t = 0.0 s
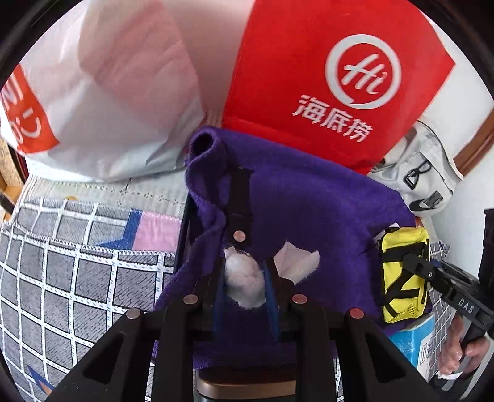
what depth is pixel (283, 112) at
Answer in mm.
169 mm

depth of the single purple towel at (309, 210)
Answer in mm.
211 mm

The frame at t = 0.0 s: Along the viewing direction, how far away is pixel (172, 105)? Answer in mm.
130 mm

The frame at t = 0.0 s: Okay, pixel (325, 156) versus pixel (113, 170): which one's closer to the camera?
pixel (113, 170)

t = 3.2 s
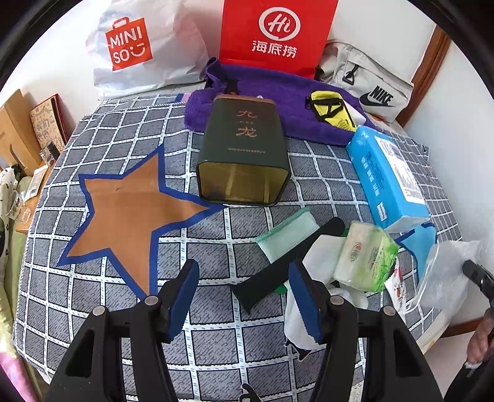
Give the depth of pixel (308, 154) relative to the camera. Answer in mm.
253 mm

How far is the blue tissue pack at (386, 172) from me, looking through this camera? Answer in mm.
190 mm

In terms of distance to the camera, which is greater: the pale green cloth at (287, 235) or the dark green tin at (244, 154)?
the pale green cloth

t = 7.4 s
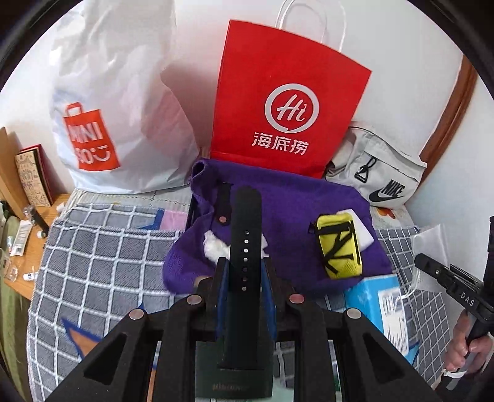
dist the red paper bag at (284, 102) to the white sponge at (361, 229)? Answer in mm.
254 mm

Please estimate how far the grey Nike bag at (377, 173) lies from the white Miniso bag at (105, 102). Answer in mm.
487 mm

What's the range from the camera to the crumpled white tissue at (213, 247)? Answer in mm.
233 mm

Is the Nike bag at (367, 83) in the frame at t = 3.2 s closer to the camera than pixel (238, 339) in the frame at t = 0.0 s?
no

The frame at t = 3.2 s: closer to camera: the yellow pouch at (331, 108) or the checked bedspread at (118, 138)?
the checked bedspread

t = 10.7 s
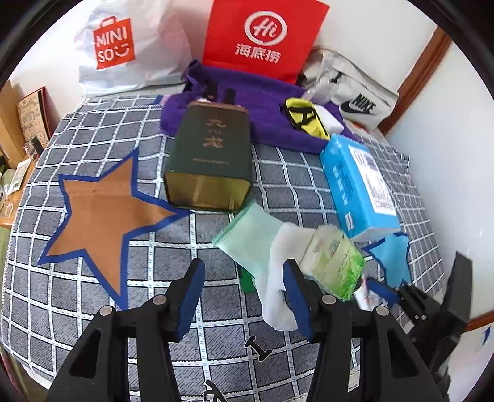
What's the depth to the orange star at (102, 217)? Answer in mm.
168 mm

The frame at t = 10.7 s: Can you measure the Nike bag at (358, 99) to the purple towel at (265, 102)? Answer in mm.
278 mm

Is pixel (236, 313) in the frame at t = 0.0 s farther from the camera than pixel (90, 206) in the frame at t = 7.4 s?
no

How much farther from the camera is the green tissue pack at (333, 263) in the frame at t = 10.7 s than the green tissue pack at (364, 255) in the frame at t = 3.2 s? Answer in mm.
34 mm

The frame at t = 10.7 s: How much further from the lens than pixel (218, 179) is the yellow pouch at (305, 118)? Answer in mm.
149 mm

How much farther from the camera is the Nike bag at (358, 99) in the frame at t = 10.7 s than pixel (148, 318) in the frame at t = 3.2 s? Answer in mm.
312 mm

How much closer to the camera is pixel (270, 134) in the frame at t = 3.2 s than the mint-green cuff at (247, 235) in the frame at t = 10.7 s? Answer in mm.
26 mm

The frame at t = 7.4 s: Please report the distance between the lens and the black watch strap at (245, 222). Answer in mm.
130 mm

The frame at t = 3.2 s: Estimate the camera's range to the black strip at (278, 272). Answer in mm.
162 mm

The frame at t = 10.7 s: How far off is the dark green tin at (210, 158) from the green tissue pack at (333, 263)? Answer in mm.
151 mm

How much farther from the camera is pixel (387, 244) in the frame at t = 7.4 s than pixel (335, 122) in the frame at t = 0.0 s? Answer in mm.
167 mm

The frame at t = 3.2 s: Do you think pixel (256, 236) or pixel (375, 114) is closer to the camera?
pixel (256, 236)

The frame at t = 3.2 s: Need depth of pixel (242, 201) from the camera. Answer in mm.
198 mm

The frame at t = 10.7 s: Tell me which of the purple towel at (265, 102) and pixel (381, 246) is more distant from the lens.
the purple towel at (265, 102)

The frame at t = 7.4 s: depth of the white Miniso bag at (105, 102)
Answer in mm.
132 mm

